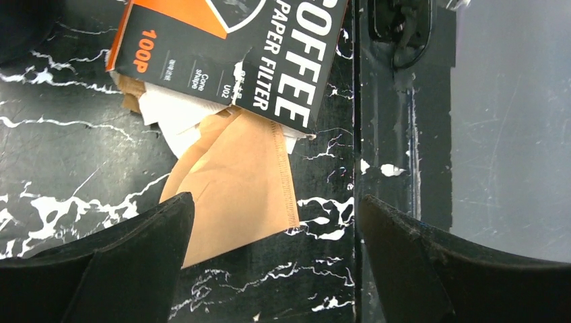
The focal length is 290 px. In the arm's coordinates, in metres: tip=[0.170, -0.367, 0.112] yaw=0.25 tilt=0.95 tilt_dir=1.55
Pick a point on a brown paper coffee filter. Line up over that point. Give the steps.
Brown paper coffee filter: at (238, 182)
Spot straight below the gripper: (244, 190)
Gap right in the image ≈ -0.006 m
Gap up in the image ≈ 0.007 m
Image right, in the arm's axes = (cos(yaw), sin(yaw)) = (cos(0.25), sin(0.25)) = (0.969, 0.247)
Image up, in the arm's axes = (-sin(yaw), cos(yaw)) = (-0.247, 0.969)
Move = gap right × image right + gap up × image up = -0.006 × (0.969, 0.247) + 0.007 × (-0.247, 0.969) = (-0.008, 0.005) m
New position = tip + move = (0.170, -0.367) + (-0.008, 0.005) = (0.162, -0.362) m
Length of the move = √((-0.008)² + 0.005²) = 0.009 m
Lined up before the move (within 0.02 m)? 0.009 < 0.02, so yes
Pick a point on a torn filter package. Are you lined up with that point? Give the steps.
Torn filter package: at (240, 53)
Spot straight below the gripper: (244, 190)
Gap right in the image ≈ -0.009 m
Gap up in the image ≈ 0.089 m
Image right, in the arm's axes = (cos(yaw), sin(yaw)) = (cos(0.25), sin(0.25)) = (0.969, 0.247)
Image up, in the arm's axes = (-sin(yaw), cos(yaw)) = (-0.247, 0.969)
Move = gap right × image right + gap up × image up = -0.009 × (0.969, 0.247) + 0.089 × (-0.247, 0.969) = (-0.031, 0.084) m
New position = tip + move = (0.170, -0.367) + (-0.031, 0.084) = (0.139, -0.283) m
Length of the move = √((-0.031)² + 0.084²) = 0.090 m
Lined up (within 0.02 m)? 0.090 ≥ 0.02, so no
